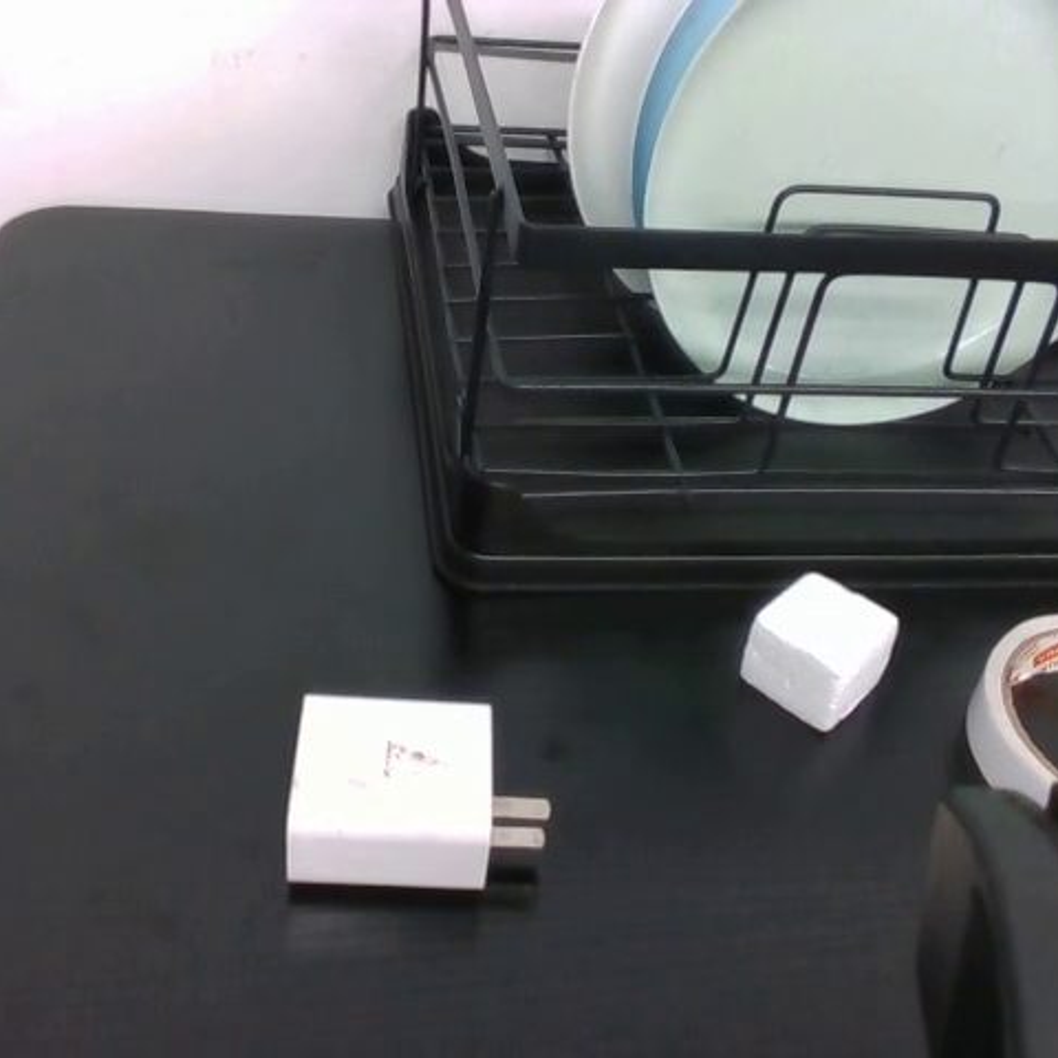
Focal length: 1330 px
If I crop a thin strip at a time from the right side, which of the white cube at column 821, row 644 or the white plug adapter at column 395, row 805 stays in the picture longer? The white plug adapter
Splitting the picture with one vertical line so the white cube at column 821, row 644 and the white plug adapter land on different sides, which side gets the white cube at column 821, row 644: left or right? Right
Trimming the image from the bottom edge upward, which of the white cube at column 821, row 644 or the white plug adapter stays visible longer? The white cube
